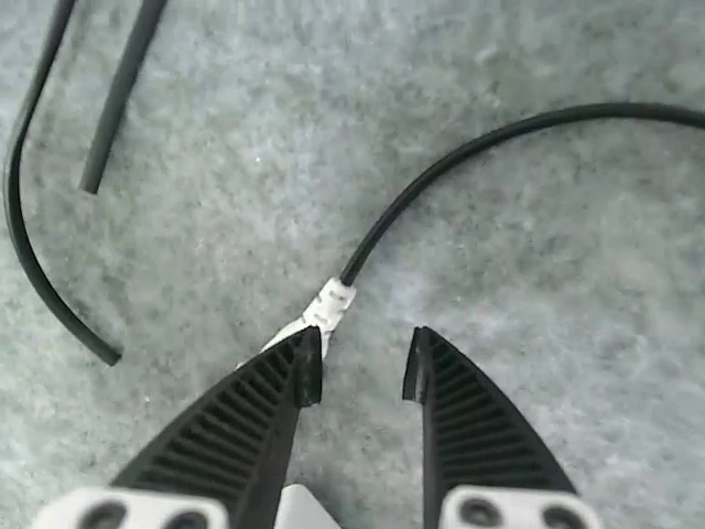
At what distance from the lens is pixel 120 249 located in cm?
15.8

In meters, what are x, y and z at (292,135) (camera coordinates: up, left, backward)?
(0.036, 0.020, -0.136)

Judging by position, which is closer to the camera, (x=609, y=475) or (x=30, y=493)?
(x=609, y=475)

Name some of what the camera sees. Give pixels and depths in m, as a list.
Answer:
- two-prong plug (321, 314): 0.141 m

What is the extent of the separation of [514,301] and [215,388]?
7.8 centimetres

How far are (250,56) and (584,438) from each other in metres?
0.137

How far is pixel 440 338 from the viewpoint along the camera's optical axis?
0.390ft

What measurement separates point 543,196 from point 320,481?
111mm

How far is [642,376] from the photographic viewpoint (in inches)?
5.05

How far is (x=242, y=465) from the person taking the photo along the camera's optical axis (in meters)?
0.085

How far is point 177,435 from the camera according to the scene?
3.44 inches

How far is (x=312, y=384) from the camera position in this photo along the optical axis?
11.6 cm

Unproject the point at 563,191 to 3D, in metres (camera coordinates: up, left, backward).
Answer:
(0.018, -0.049, -0.122)

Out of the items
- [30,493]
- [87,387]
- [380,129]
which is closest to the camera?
[380,129]

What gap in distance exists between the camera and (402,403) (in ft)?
0.482

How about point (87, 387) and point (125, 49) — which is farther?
point (87, 387)

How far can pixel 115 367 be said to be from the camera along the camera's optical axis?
17.0 centimetres

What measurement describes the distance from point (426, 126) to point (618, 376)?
8.2 cm
